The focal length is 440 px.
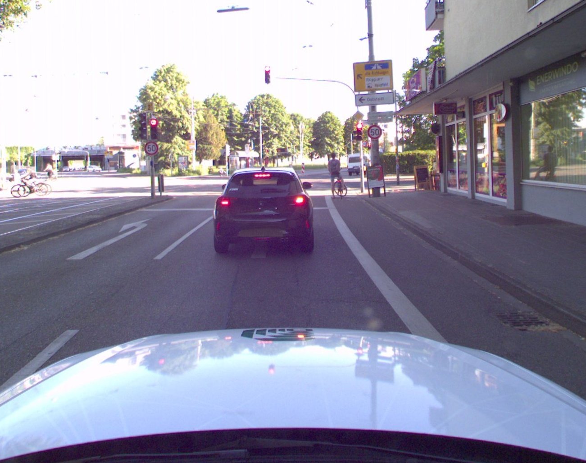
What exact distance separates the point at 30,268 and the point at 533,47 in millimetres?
8931

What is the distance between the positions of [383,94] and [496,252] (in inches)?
463

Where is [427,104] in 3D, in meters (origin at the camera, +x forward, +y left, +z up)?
(15.30, -4.74, 4.48)

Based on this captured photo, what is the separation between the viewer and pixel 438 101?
13615 millimetres

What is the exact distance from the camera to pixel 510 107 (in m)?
10.6

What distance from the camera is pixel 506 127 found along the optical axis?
429 inches

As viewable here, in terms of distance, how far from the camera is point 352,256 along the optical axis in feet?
23.7

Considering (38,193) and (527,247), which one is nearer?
(527,247)

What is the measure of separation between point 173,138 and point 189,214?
48.6 m

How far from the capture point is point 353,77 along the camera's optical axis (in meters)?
17.1

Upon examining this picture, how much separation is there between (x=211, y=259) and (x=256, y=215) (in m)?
1.02

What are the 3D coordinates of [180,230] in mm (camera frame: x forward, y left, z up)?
(9885, 2571, 42)

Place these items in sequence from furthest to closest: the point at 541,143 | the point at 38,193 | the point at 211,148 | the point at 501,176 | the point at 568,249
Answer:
the point at 211,148 → the point at 38,193 → the point at 501,176 → the point at 541,143 → the point at 568,249

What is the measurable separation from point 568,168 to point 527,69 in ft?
7.64

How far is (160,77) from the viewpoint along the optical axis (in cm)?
5636

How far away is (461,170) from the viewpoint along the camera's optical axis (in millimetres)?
15098

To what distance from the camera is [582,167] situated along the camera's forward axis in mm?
9281

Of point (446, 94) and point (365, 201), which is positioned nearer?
point (446, 94)

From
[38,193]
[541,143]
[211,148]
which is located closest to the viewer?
[541,143]

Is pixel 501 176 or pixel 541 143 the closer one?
pixel 541 143

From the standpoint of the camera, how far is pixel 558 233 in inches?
305

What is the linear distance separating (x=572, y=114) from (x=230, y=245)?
25.1 feet

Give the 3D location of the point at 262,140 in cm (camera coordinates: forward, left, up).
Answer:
(7418, 540, 1576)
